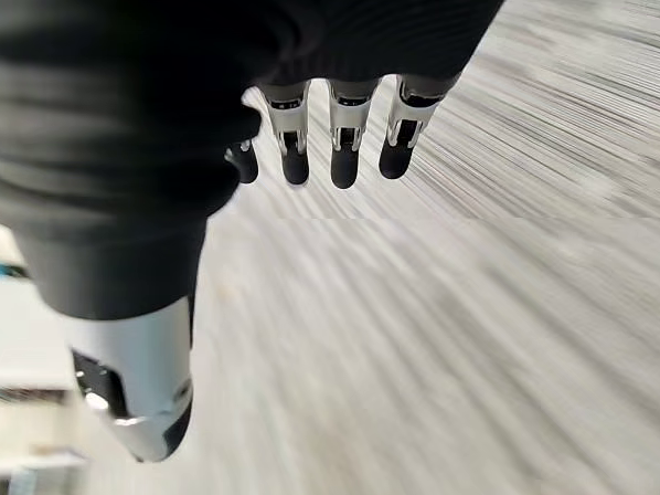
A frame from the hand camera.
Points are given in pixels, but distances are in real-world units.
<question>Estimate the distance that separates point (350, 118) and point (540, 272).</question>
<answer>about 57.9 cm</answer>
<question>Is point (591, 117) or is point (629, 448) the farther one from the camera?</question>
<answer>point (591, 117)</answer>
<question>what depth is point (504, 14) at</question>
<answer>about 80.2 cm</answer>
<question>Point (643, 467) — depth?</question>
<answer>about 43.8 cm</answer>
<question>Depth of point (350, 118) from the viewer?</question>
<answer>about 13.8 cm</answer>
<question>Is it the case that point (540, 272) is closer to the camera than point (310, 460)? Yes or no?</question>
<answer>yes</answer>
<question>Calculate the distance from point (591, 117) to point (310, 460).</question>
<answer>about 92.0 cm</answer>
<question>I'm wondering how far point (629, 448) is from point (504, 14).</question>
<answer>about 84.1 cm</answer>
